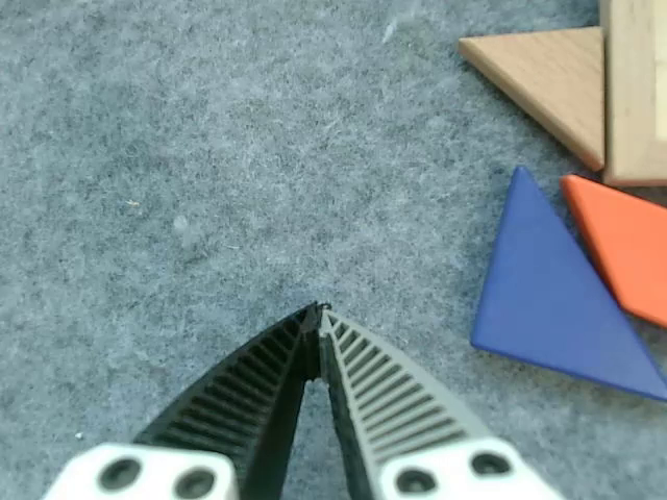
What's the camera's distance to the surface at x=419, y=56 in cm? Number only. 13.5
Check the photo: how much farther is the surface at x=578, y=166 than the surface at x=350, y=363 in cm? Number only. 2.2
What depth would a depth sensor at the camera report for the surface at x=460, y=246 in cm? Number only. 13.0
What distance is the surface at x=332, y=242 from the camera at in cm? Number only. 13.8
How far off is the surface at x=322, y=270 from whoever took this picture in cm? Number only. 13.8
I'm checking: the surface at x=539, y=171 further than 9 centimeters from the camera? Yes
